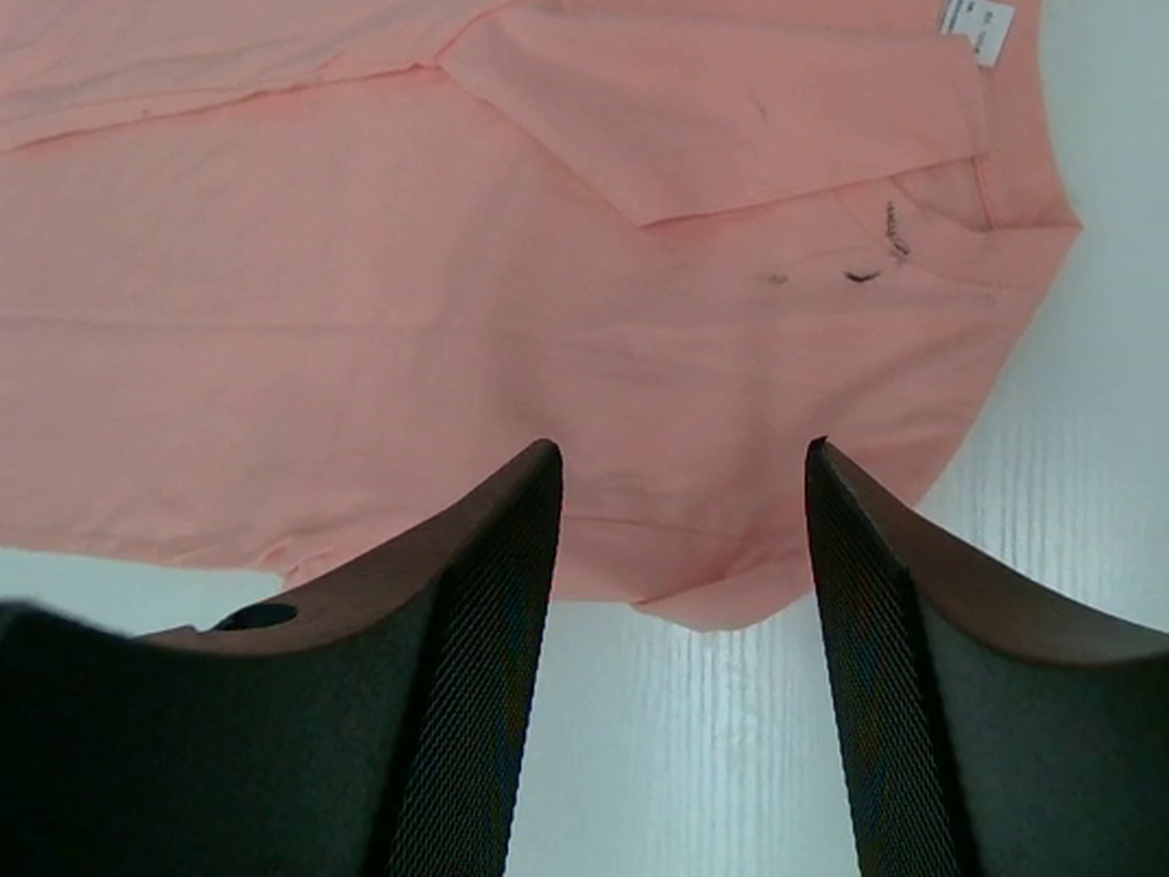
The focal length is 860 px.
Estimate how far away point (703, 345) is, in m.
0.31
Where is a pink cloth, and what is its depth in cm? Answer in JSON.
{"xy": [417, 151], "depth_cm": 34.7}
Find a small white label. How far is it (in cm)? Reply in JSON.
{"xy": [984, 20], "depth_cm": 30.2}
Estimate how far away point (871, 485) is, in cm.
11.8
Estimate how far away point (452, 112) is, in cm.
34.6
